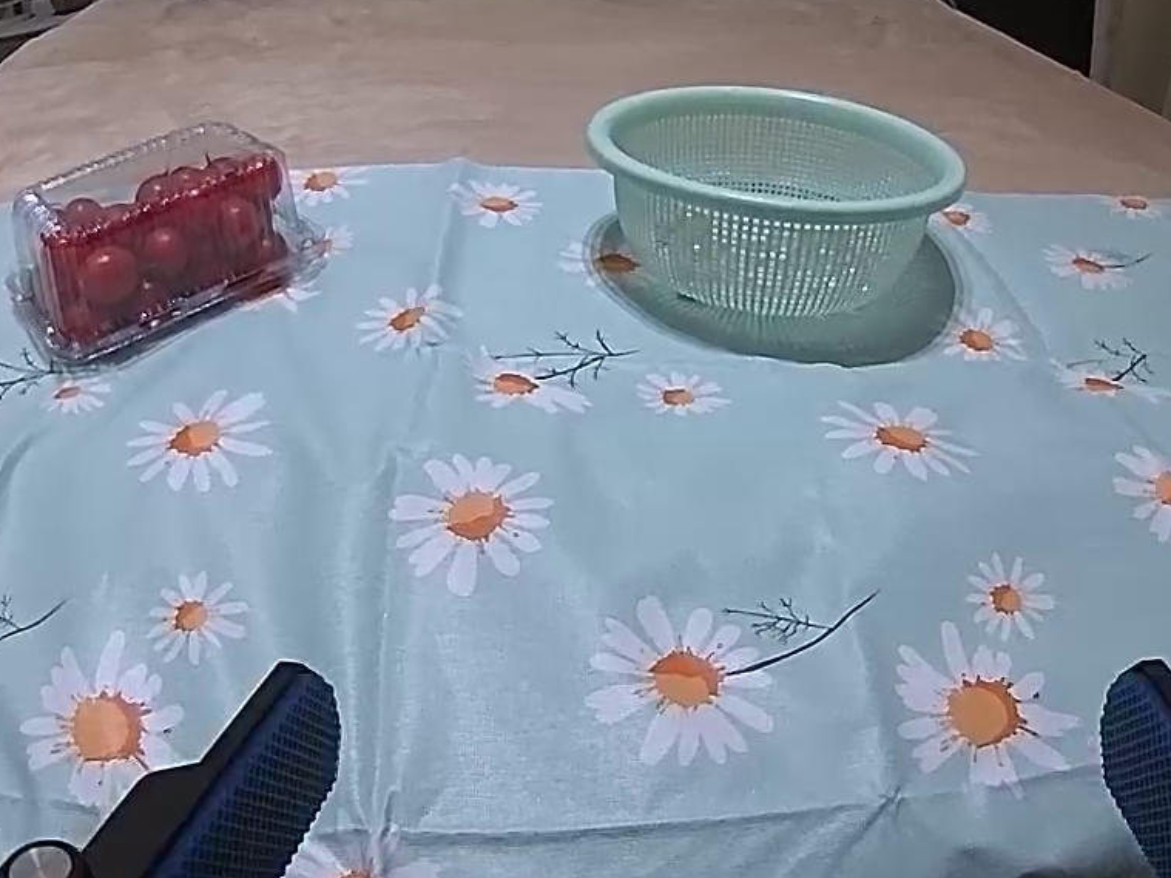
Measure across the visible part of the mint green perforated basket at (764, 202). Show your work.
Physical size ≈ 16.7 cm
Edges: (616, 202), (949, 202)
Apparent size = 949 - 616 = 333 px
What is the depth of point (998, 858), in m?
0.273
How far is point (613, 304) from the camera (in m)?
0.489
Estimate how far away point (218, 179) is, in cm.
44.8
